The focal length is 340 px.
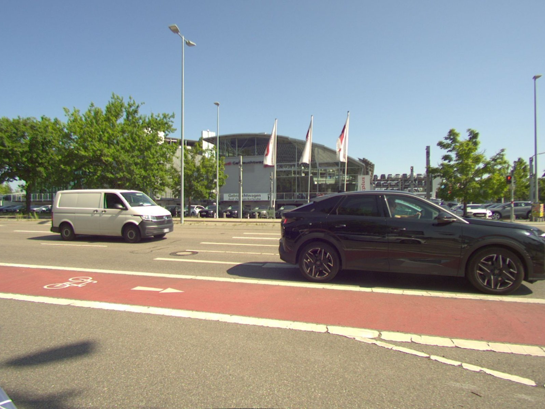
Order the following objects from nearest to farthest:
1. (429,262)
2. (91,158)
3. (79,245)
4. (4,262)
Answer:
(429,262)
(4,262)
(79,245)
(91,158)

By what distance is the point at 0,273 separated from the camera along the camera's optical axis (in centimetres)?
703

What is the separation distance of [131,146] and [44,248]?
23.4m

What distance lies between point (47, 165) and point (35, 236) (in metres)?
28.3

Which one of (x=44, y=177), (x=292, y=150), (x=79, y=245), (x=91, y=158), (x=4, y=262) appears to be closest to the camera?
(x=4, y=262)

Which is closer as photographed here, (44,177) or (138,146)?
(138,146)

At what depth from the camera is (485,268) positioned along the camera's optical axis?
18.2 ft

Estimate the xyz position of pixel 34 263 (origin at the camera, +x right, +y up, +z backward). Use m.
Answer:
(-6.06, -1.45, -8.21)

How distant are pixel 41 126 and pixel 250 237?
36273mm

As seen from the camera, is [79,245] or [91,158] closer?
[79,245]

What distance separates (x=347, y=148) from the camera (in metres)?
28.8

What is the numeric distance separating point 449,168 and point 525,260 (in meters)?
25.0

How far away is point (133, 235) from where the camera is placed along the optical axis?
38.5 feet

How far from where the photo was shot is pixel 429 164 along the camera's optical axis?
28.4 metres

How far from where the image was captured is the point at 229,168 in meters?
51.2

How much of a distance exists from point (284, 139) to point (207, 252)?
39.7m

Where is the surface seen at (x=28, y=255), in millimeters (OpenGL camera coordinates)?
(-7171, -1467, -9447)

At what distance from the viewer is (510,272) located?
5423 mm

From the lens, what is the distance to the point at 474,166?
25.0 metres

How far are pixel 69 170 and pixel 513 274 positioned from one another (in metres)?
34.4

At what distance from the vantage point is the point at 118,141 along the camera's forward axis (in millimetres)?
34118

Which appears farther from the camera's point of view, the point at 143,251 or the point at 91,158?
the point at 91,158

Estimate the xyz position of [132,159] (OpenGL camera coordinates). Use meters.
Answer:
(-15.64, 4.86, -36.81)
